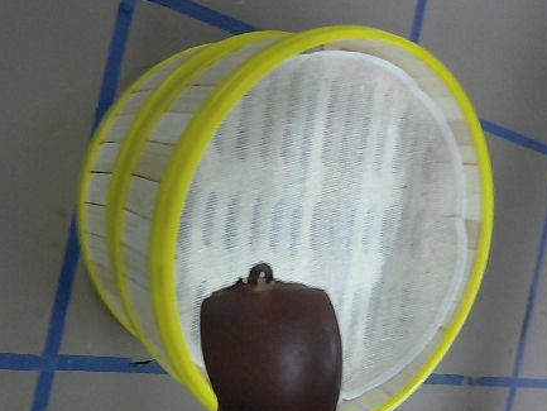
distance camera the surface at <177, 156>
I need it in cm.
Approximately 25.8 cm.
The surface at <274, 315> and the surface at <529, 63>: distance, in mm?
Approximately 532 mm.
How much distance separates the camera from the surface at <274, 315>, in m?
Approximately 0.145 m.
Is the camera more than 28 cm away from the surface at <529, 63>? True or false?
True.
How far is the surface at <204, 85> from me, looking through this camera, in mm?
Approximately 284 mm.
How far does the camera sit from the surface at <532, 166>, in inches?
Approximately 23.7 in.
